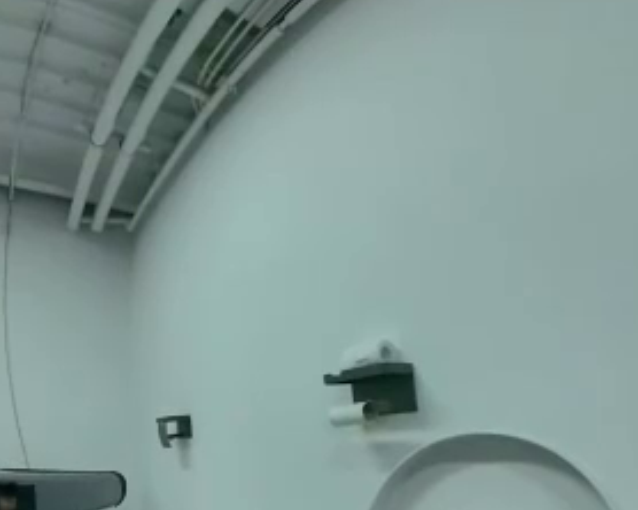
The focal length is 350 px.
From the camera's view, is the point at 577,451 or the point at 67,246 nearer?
the point at 577,451

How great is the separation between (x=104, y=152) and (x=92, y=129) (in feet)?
0.779

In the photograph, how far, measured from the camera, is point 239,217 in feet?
4.400

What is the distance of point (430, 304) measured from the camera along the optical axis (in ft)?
2.119

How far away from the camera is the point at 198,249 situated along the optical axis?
158.0cm

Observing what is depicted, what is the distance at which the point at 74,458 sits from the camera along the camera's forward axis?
68.49 inches

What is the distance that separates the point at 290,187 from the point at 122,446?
200.1 centimetres

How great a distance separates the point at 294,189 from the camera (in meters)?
1.107

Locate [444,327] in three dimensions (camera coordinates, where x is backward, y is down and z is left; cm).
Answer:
(-60.9, 12.6, -23.0)

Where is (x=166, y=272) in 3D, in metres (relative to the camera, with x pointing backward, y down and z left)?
(-1.857, 0.062, 0.808)

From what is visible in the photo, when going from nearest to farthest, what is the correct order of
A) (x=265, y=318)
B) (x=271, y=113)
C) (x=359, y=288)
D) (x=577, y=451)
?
1. (x=577, y=451)
2. (x=359, y=288)
3. (x=265, y=318)
4. (x=271, y=113)

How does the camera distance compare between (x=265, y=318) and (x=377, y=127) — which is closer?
(x=377, y=127)

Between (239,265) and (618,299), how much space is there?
3.620 feet

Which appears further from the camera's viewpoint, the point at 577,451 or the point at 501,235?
the point at 501,235

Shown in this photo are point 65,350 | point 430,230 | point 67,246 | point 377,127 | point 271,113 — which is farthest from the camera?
point 67,246

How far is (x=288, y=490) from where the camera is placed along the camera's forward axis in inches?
31.60

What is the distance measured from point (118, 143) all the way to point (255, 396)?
5.624 feet

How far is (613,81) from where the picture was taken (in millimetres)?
494

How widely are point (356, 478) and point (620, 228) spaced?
706 millimetres

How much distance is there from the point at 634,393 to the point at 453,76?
74.1 centimetres

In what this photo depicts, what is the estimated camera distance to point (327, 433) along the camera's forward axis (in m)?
0.753

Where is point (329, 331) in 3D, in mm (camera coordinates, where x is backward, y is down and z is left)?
(-833, 183, -23)

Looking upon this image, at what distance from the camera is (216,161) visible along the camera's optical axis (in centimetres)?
166.8
